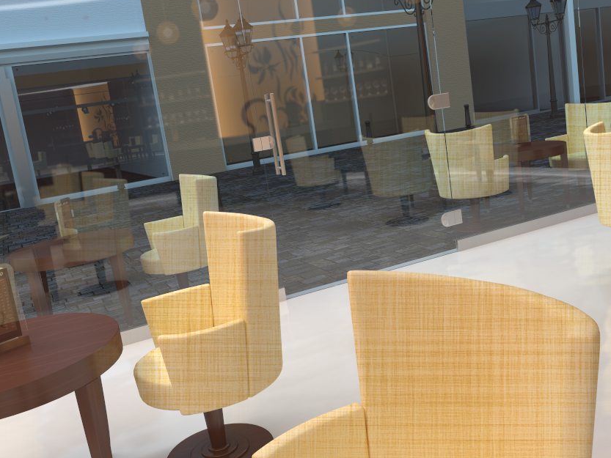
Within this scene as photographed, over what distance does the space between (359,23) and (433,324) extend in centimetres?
383

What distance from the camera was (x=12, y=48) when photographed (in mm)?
4003

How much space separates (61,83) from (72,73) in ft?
0.33

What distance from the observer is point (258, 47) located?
466 cm

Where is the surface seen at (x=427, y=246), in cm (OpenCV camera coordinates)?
(103, 15, 548)

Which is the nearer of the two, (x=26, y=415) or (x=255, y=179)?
(x=26, y=415)

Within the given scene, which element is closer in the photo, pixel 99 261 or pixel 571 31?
pixel 99 261

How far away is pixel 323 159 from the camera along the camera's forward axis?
4977 mm

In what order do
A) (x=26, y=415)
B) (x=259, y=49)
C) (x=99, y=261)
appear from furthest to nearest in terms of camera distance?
(x=259, y=49) → (x=99, y=261) → (x=26, y=415)

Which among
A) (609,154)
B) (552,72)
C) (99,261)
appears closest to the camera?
(609,154)

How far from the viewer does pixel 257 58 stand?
4.66 m

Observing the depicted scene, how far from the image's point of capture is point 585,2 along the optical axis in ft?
19.4

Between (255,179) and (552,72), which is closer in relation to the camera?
(255,179)

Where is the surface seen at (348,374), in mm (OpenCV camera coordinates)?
(232, 779, 3491)

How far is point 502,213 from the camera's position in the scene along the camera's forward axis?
578cm

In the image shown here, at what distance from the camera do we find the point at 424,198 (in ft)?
17.7

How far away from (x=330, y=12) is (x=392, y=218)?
1684 millimetres

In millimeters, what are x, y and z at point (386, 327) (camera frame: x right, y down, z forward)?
(204, 248, 1648)

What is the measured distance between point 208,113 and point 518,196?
294 centimetres

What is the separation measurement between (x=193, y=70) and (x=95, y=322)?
228cm

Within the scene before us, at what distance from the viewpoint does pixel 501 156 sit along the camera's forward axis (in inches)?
224

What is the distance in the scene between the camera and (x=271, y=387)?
11.4ft

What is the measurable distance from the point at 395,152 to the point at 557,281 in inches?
63.1
